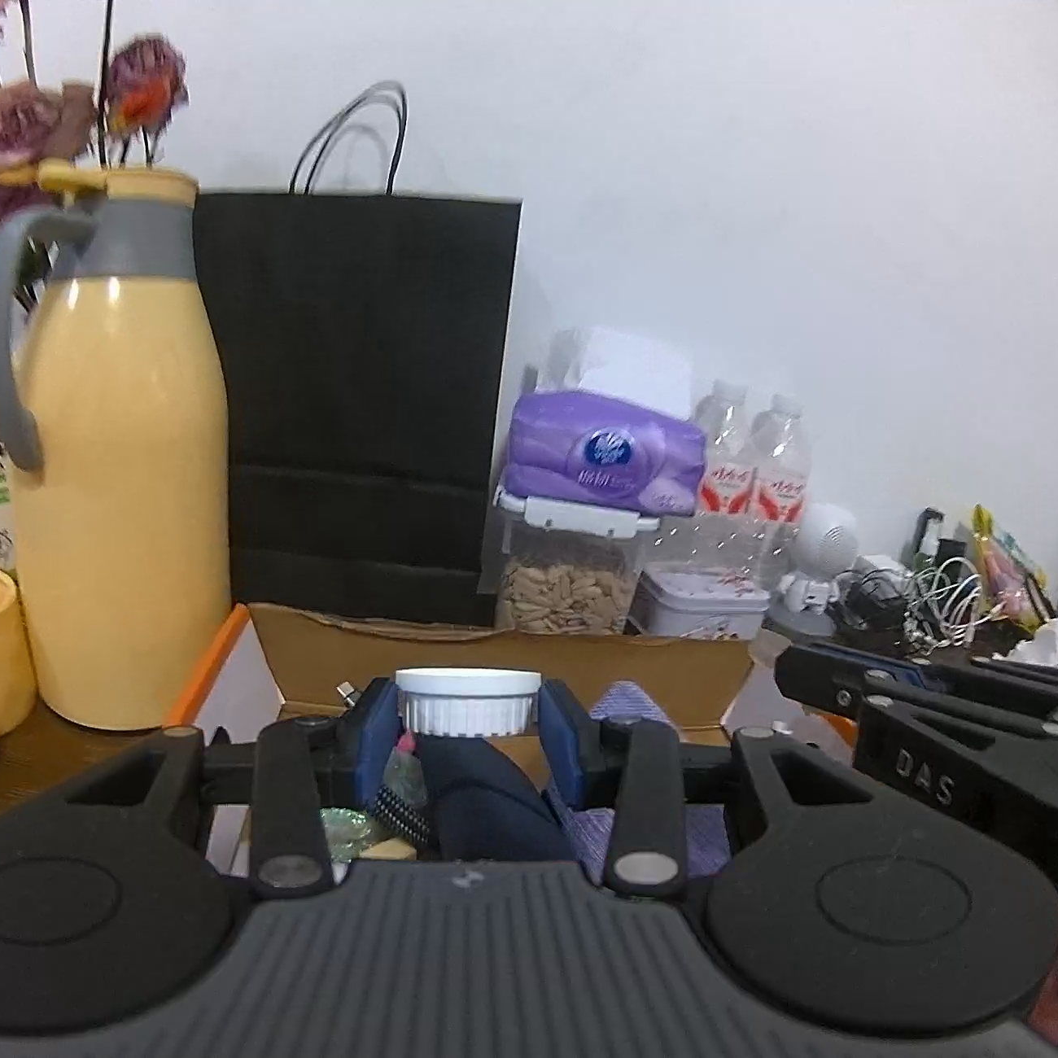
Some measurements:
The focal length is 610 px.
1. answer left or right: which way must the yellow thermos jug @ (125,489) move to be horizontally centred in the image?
right
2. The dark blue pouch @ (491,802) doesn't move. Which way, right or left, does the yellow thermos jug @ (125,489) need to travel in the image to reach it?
right
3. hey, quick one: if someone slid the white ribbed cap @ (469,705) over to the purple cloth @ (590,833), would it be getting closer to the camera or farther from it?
farther
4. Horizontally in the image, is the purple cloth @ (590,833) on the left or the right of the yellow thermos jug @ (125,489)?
right
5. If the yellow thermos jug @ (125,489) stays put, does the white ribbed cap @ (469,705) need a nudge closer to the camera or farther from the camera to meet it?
farther
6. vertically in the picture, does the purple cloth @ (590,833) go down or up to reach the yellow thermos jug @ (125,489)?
up
